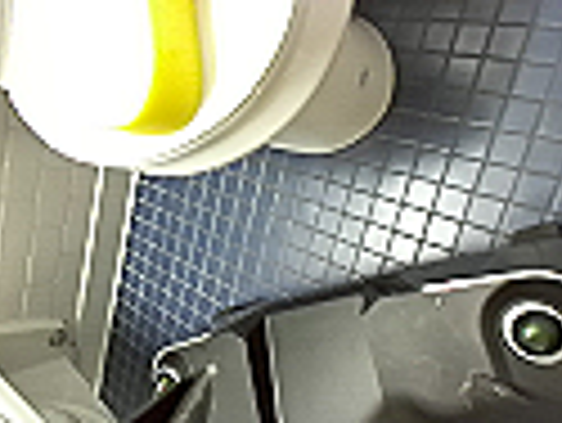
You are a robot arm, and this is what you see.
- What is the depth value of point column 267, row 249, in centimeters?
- 86.1 cm.
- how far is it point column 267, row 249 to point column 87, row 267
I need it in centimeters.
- 55.6 cm.
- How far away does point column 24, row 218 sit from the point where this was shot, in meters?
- 0.932 m.
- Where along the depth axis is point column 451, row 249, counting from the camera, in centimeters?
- 66.5 cm.
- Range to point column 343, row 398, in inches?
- 20.2 in.
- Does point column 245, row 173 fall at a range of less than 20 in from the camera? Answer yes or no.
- No.
